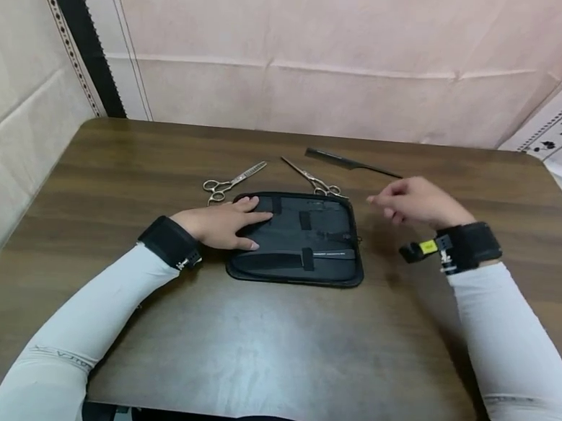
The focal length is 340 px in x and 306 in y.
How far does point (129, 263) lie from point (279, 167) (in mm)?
381

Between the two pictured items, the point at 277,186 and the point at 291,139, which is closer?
the point at 277,186

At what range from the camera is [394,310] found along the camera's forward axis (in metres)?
0.531

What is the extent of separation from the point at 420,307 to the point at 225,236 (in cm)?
31.1

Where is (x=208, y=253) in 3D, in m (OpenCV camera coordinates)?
(-0.114, 0.075, 0.529)

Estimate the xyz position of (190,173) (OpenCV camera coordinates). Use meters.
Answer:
(-0.177, -0.079, 0.653)

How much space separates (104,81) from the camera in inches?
25.50

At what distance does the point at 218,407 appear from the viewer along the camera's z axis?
0.406m

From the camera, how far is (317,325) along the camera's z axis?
49.5 centimetres

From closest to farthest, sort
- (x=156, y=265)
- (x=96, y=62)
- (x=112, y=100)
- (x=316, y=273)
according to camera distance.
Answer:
(x=156, y=265) < (x=316, y=273) < (x=96, y=62) < (x=112, y=100)

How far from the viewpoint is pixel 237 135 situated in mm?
767

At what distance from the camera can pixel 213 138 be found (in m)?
0.753

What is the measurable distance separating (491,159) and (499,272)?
462 millimetres

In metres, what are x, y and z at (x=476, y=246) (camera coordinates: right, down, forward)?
(0.232, 0.049, 0.447)

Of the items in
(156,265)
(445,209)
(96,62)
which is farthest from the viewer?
(96,62)

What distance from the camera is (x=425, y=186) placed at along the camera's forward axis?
0.514 meters

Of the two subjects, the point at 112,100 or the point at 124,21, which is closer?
the point at 124,21

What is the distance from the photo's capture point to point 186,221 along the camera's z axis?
0.455m

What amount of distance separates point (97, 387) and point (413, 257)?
1.490ft

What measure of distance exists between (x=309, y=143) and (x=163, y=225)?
434mm

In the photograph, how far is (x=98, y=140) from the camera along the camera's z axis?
0.690 meters

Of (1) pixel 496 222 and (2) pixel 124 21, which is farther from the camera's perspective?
(1) pixel 496 222

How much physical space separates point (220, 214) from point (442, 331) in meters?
0.365
